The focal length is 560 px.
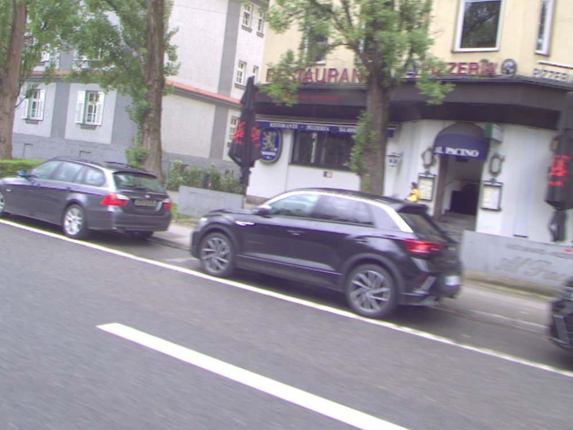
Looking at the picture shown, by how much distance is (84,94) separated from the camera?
30.7 meters

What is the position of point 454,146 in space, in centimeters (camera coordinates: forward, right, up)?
(1632, 496, 194)

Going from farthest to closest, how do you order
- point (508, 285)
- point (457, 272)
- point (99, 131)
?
point (99, 131) → point (508, 285) → point (457, 272)

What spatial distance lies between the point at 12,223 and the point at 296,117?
12.7 meters

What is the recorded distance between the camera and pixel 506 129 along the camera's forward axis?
16215mm

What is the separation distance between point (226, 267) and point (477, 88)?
1029 centimetres

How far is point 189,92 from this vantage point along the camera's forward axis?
30.7 metres

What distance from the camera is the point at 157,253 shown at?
1013 centimetres

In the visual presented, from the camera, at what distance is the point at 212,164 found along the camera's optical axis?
2850cm

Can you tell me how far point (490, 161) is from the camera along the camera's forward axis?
1649 cm

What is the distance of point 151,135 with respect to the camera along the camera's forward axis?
56.6 feet

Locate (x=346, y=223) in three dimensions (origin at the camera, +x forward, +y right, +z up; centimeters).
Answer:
(748, 80, -10)

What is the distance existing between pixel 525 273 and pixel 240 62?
2684 cm

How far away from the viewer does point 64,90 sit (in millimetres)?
31837

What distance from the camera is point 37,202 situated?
1130 cm

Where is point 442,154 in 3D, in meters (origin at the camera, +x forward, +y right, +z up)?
(16.58, 4.67, 1.74)

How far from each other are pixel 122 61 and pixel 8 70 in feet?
24.4

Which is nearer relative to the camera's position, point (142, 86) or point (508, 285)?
point (508, 285)

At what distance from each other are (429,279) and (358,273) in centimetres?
90

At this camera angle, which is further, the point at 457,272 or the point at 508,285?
the point at 508,285

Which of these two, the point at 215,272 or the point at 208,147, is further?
the point at 208,147

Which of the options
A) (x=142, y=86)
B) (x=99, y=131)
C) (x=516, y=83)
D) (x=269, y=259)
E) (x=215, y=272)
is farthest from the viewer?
(x=99, y=131)

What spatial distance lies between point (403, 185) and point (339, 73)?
459cm
